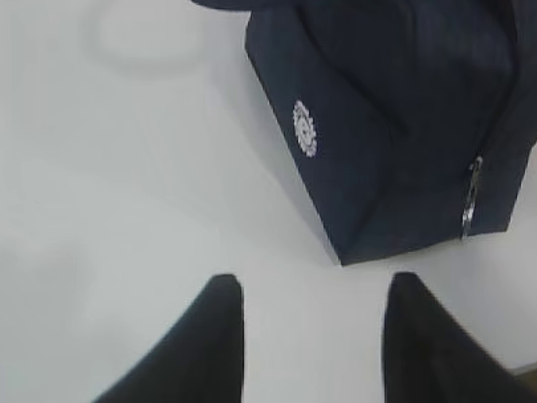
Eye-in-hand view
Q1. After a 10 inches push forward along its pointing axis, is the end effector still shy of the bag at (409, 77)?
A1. No

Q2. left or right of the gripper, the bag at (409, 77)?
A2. right

